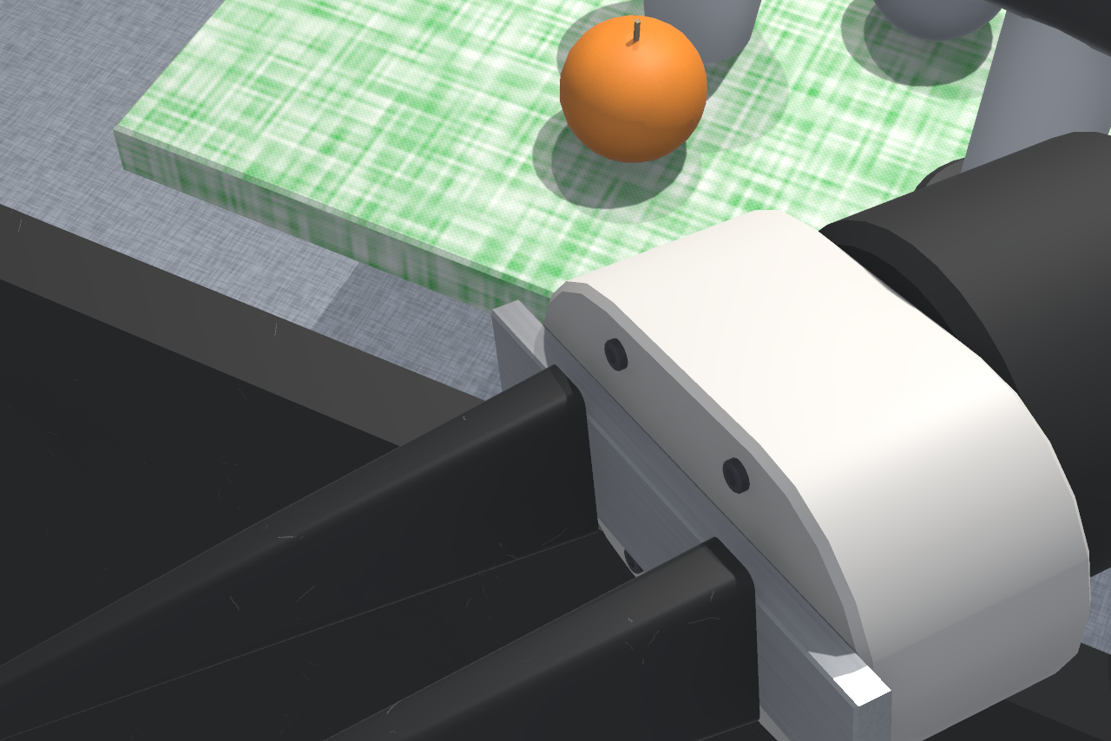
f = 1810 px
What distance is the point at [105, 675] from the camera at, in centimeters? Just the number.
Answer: 26.2
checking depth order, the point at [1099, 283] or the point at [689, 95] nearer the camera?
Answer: point at [1099, 283]
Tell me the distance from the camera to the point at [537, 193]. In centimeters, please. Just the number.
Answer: 77.4
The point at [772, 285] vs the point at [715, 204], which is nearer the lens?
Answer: point at [772, 285]
